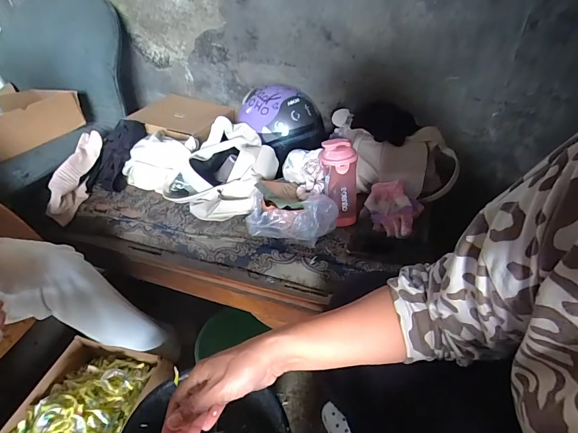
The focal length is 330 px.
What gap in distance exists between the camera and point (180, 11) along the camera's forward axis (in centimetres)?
98.1

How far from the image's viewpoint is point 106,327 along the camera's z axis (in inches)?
27.65

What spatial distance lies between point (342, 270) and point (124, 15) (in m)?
1.039

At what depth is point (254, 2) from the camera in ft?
2.917

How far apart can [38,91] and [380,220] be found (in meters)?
1.044

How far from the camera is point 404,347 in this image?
0.374m

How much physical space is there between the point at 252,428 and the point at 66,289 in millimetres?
439

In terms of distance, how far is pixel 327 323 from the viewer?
37.4 cm

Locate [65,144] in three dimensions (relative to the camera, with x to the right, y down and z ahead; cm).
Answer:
(-61.2, -19.7, 91.1)

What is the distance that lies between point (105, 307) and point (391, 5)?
3.133 feet

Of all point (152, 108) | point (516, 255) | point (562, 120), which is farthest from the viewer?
point (152, 108)

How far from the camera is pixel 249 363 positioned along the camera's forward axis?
1.140 ft

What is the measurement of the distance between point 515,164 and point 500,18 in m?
0.377

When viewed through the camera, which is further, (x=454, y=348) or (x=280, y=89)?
(x=280, y=89)

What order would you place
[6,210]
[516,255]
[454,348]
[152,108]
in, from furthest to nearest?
[152,108], [6,210], [454,348], [516,255]

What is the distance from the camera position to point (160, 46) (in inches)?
42.74

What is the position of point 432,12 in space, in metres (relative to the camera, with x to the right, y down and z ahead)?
(0.339, -0.479, 0.785)

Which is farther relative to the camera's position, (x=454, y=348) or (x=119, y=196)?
(x=119, y=196)

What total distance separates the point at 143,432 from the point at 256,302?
303 millimetres

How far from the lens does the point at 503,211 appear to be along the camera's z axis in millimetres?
243

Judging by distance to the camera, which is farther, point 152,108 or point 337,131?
point 152,108

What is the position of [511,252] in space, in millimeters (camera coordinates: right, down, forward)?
(156, 26, 235)

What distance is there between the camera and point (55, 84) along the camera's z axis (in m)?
0.992
